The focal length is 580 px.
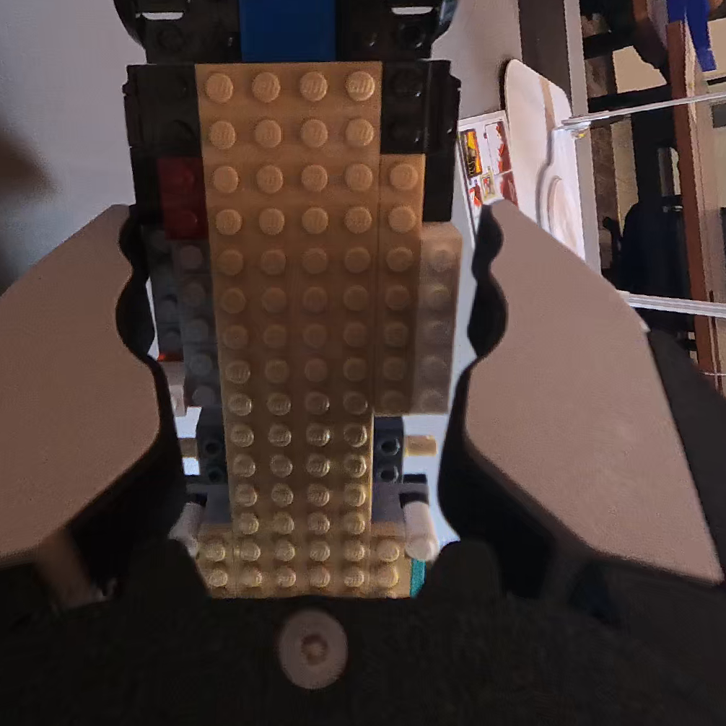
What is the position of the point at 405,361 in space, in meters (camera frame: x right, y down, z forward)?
(0.007, -0.002, 0.117)

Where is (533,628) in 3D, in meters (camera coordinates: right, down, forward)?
(0.014, 0.022, 0.058)

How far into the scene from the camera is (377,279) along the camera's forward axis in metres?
0.108

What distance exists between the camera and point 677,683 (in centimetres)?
5.7

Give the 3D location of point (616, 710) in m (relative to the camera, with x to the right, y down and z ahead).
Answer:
(0.019, 0.026, 0.055)

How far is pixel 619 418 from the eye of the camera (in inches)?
3.19

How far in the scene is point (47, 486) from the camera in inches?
2.68

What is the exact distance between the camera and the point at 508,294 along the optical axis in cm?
9.8

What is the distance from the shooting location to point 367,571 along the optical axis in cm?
14.2

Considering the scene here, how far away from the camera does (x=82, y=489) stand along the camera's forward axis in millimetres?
68

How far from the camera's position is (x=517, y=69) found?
15.23 inches

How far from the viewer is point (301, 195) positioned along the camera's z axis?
3.86 inches
